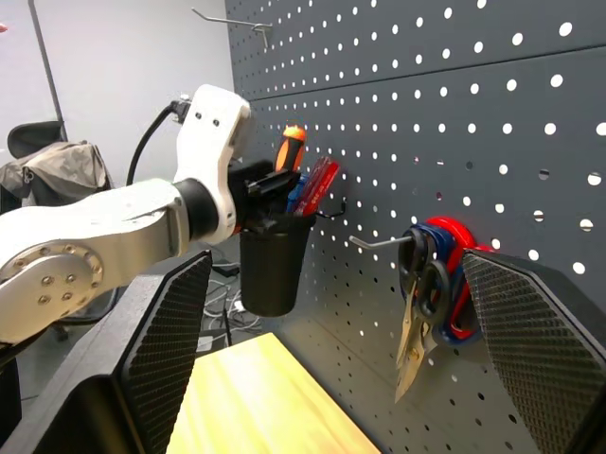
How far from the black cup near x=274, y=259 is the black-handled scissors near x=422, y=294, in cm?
About 13.9 centimeters apart.
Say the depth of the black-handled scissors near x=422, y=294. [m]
0.252 meters or so.
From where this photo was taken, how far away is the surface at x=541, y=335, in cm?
Looks like 7.3 centimeters.
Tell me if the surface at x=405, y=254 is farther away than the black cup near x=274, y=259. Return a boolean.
false
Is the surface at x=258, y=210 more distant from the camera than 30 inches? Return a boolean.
false
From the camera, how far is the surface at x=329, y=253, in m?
Close to 0.408 meters.
